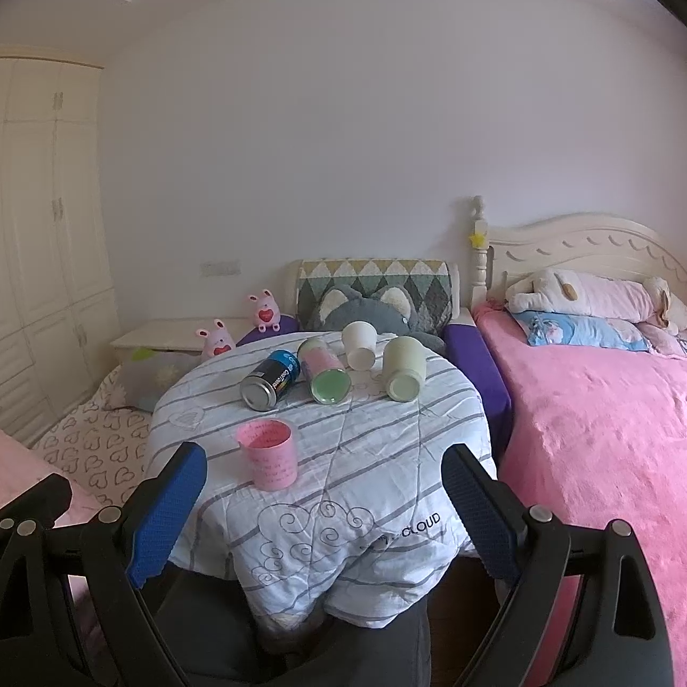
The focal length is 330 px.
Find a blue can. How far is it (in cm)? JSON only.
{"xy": [271, 386], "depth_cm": 49.2}
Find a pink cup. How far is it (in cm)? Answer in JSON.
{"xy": [269, 455], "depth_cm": 33.4}
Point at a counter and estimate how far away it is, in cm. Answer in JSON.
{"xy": [381, 463], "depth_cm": 37.9}
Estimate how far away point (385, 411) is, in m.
0.487
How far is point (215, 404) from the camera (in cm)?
53.4
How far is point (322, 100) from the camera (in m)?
1.202
